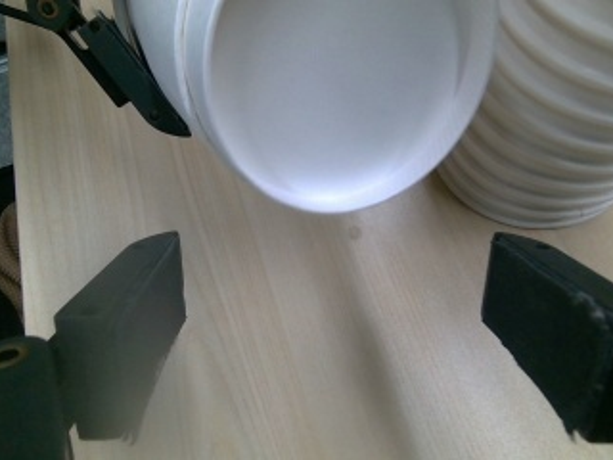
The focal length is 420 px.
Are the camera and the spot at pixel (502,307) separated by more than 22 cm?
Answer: No
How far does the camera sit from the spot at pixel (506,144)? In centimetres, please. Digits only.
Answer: 14.6
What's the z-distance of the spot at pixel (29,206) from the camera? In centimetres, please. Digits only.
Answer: 20.0
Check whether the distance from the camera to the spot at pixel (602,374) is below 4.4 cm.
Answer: No
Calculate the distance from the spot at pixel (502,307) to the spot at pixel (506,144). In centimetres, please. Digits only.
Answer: 7.7
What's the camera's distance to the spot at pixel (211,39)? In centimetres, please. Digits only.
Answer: 6.8
